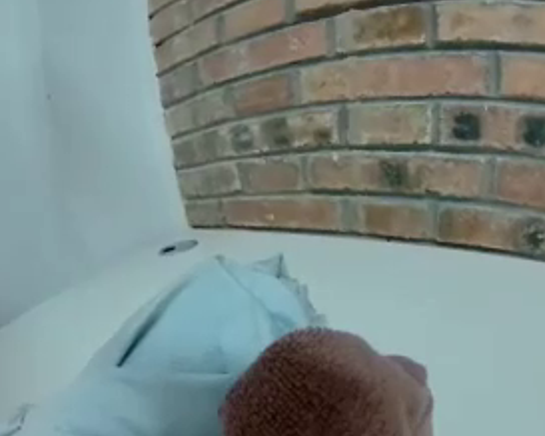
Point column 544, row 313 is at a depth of 198 millimeters.
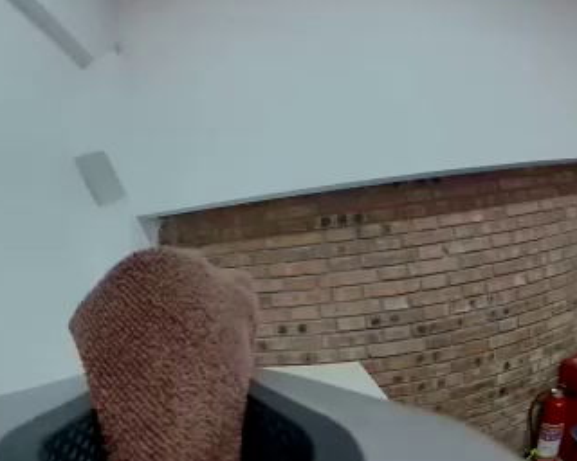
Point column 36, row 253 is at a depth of 616 millimeters.
